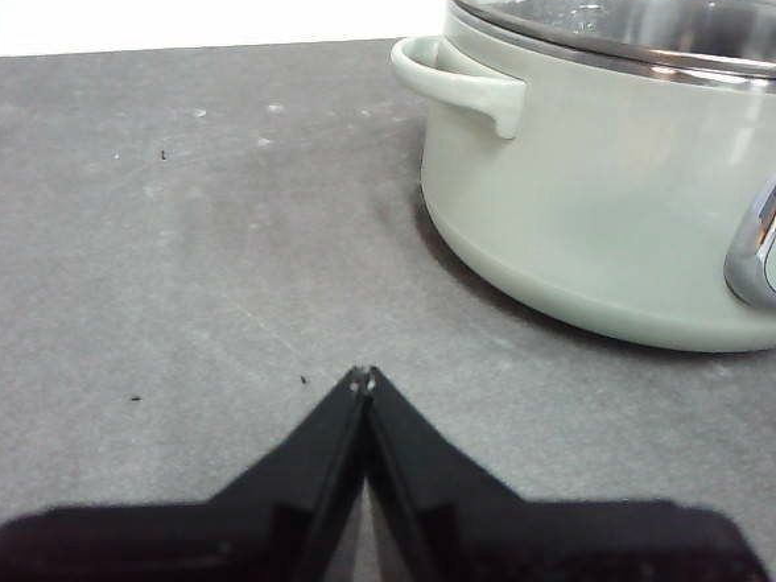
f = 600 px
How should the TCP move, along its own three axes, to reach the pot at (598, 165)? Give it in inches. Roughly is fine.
4 inches to the right, then 1 inch up, then 4 inches forward
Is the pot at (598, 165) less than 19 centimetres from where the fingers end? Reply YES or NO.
YES
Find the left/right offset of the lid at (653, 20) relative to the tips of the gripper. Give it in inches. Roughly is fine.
7 inches to the right
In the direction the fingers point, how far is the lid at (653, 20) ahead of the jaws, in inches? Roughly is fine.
approximately 11 inches
